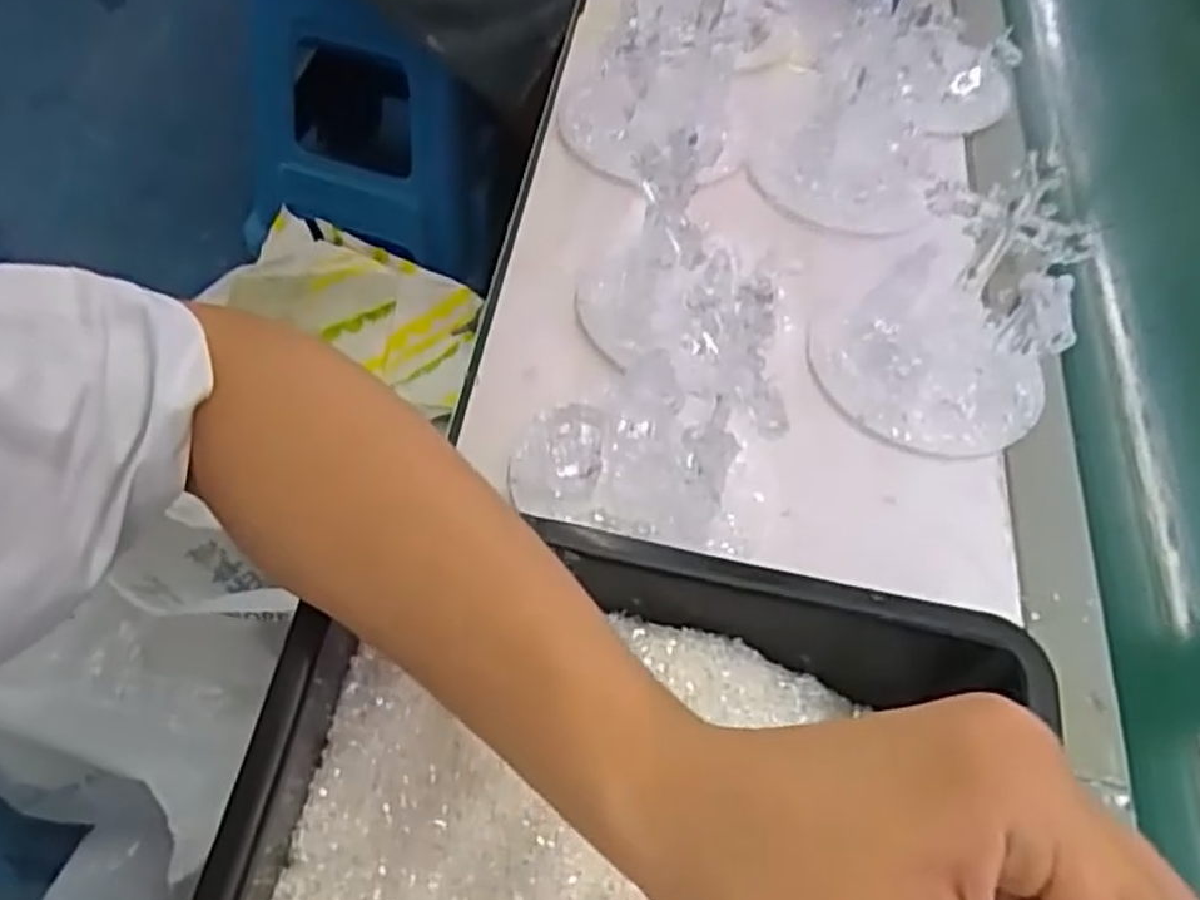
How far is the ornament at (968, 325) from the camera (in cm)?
50.4
